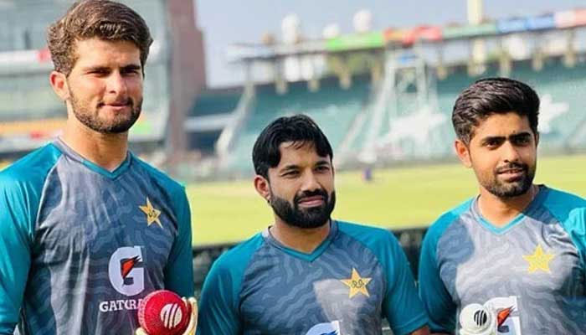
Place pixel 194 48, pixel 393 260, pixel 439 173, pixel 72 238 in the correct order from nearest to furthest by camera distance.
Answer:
1. pixel 72 238
2. pixel 393 260
3. pixel 439 173
4. pixel 194 48

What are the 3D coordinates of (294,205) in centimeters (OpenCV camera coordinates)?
(0, 12, 258)

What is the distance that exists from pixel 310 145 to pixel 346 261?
0.39 m

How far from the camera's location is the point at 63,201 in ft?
7.43

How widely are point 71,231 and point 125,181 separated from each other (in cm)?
23

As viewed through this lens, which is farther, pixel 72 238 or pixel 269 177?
pixel 269 177

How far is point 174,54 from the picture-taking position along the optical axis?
185 ft

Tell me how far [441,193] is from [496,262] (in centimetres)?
2063

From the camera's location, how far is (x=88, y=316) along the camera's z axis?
2266 mm

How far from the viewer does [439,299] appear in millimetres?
2805

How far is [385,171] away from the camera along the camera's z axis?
35.3 metres

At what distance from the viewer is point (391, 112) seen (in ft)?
150

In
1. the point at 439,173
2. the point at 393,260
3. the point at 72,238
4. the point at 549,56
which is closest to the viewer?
the point at 72,238

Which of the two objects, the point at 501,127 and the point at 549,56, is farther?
the point at 549,56

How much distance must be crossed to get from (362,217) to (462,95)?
52.6ft

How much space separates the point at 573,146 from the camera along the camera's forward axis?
34812mm

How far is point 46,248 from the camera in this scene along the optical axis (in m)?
2.23

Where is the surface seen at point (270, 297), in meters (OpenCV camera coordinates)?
(-0.07, 0.40, 2.59)

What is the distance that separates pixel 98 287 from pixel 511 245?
1.30 metres

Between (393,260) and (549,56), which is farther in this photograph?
(549,56)

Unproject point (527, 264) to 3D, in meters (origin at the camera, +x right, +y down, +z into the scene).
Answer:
(0.74, 0.30, 2.62)

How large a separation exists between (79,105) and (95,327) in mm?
604

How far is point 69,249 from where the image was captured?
7.36 feet
